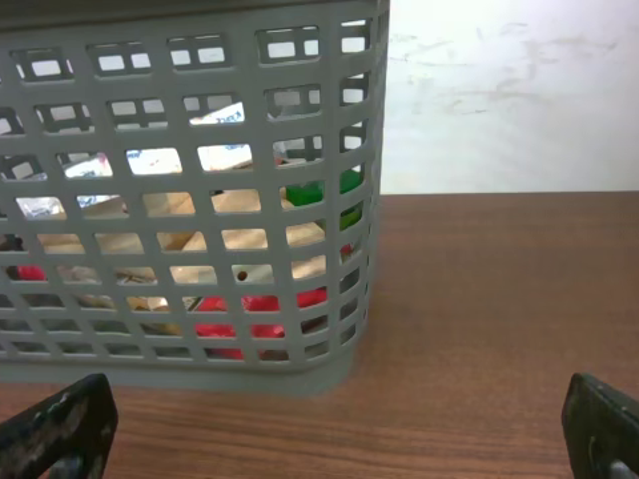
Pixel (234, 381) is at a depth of 32.0 centimetres.
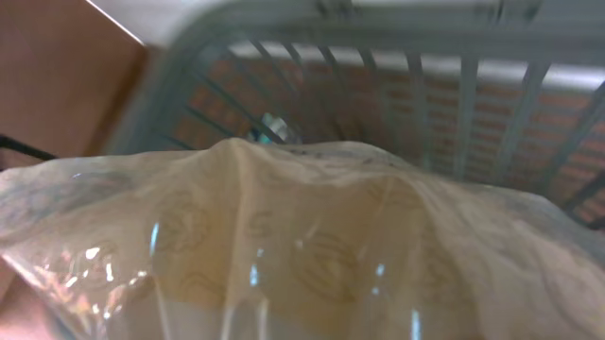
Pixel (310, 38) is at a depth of 24.3 centimetres.
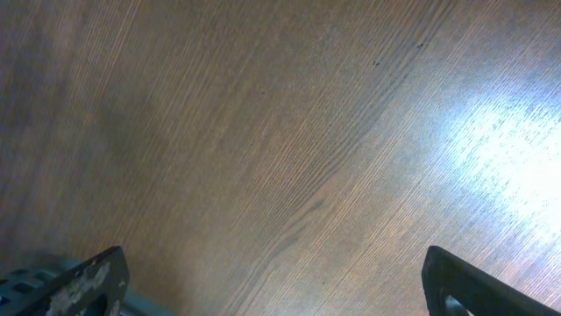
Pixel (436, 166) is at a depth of 30.4 centimetres.
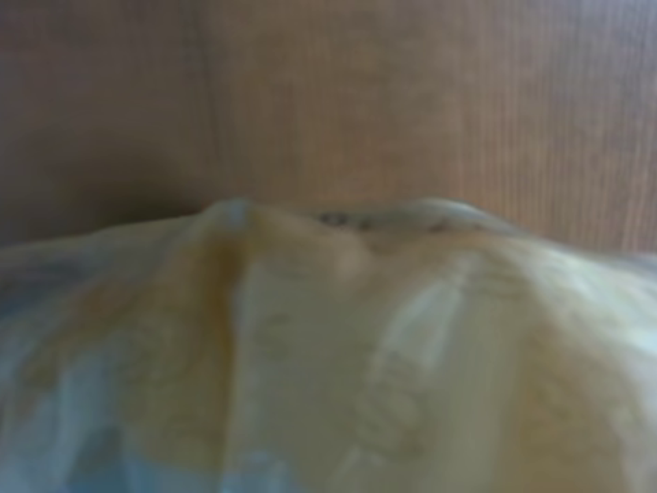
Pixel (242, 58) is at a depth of 14.1 centimetres.
